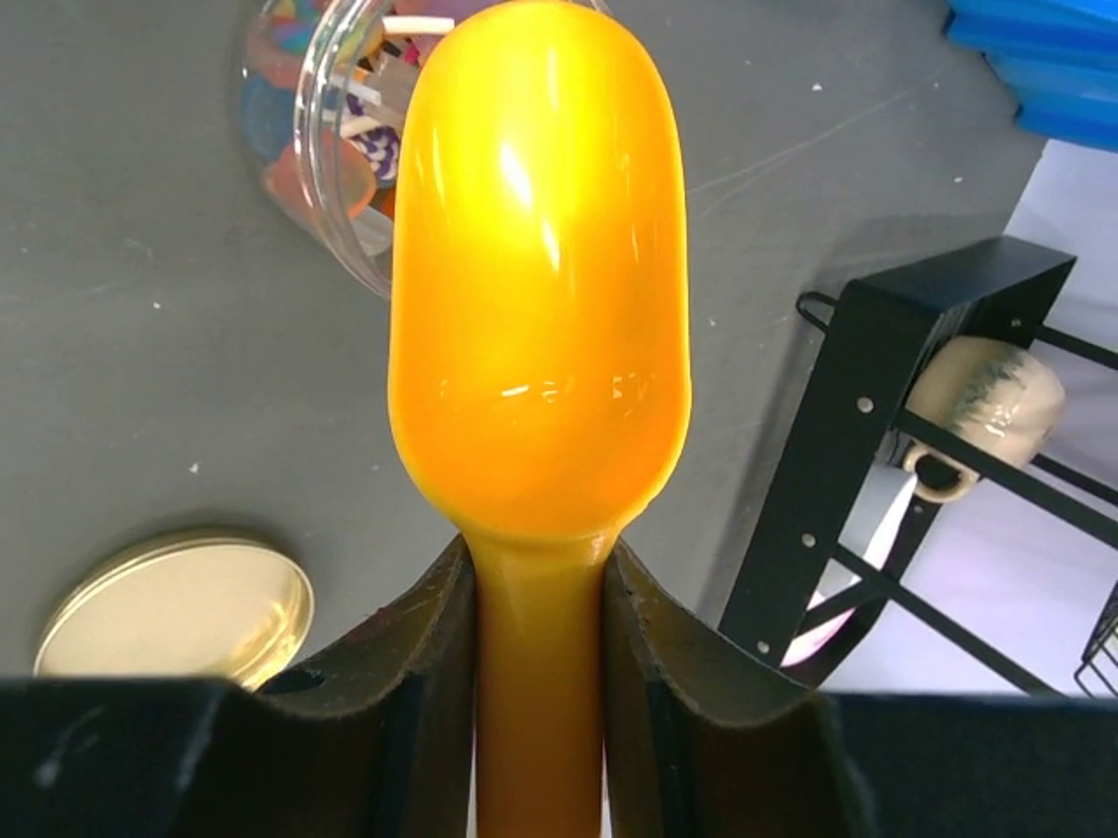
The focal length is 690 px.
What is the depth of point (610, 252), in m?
0.111
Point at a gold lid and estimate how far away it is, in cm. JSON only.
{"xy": [187, 603], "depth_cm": 23.3}
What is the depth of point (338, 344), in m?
0.222
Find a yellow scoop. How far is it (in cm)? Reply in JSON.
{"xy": [542, 379], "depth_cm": 11.0}
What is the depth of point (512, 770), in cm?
11.6
